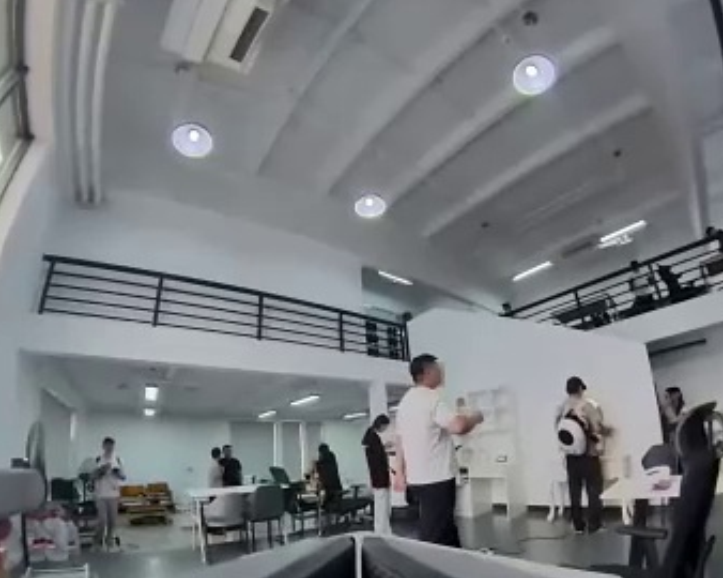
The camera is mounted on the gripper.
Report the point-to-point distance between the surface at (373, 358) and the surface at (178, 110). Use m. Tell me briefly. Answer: 4.92 meters
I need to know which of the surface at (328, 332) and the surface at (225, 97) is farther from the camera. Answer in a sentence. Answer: The surface at (328, 332) is further.
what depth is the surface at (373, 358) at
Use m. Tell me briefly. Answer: Close to 5.37 meters.
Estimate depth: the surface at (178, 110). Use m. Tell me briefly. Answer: Estimated at 4.33 meters.
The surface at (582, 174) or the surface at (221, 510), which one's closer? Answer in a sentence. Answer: The surface at (221, 510) is closer.
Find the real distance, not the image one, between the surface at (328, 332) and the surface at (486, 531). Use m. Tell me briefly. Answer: Estimated: 3.86 meters.
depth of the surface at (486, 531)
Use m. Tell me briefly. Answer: 2.75 meters or so.
